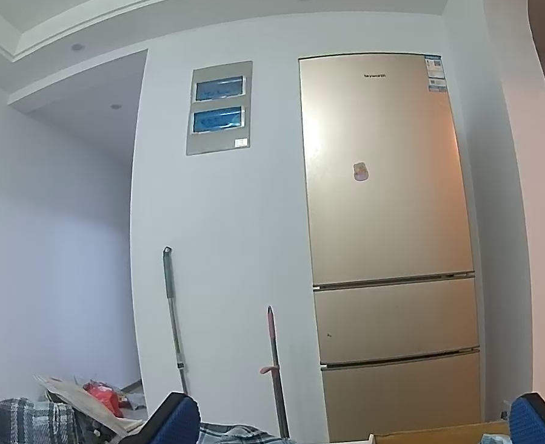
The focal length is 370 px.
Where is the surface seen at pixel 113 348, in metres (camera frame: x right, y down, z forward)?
(-1.597, 1.124, 3.235)

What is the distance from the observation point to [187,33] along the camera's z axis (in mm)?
1985

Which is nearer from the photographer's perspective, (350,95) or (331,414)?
(331,414)

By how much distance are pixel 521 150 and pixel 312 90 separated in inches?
31.72

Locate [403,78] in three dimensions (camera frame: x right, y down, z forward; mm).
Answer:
(431, -523, 1198)

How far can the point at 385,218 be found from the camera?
1123 millimetres

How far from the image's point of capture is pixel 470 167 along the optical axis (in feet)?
5.286

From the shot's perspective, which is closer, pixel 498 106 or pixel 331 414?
pixel 331 414

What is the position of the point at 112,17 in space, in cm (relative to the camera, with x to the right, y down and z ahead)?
(-97.5, -118.7, 177.8)

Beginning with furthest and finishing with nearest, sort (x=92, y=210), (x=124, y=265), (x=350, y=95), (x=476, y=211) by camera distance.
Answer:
(x=124, y=265)
(x=92, y=210)
(x=476, y=211)
(x=350, y=95)

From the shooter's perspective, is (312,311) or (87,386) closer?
(312,311)

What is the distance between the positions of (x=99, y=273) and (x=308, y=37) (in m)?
2.702

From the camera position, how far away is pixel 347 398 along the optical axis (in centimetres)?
104.5

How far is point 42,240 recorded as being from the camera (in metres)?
2.676

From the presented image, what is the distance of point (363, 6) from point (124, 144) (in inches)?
97.20

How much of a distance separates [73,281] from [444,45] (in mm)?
3260

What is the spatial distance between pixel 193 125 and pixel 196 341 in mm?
1056

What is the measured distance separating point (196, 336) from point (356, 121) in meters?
1.167

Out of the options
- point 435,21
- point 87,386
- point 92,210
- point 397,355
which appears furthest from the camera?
point 92,210

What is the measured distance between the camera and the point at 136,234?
1.809 m

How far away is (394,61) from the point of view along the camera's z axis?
47.81 inches

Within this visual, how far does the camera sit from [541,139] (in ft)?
3.788

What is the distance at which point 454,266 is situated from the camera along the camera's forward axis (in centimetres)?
106.2
